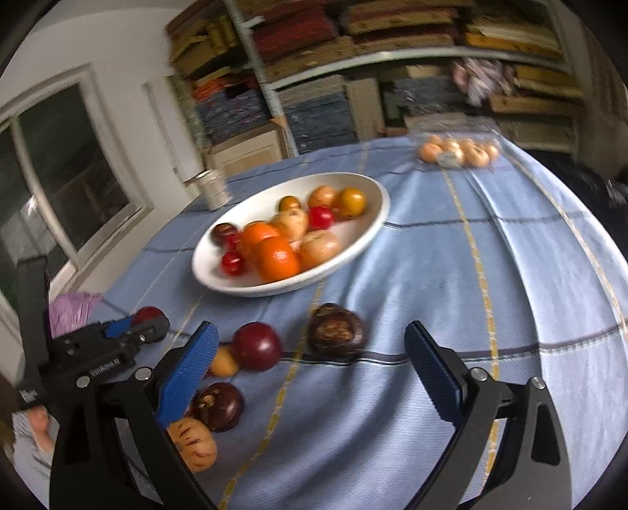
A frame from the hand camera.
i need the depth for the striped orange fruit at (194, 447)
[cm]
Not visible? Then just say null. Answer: 10.8
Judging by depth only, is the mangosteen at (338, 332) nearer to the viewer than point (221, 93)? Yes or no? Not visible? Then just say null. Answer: Yes
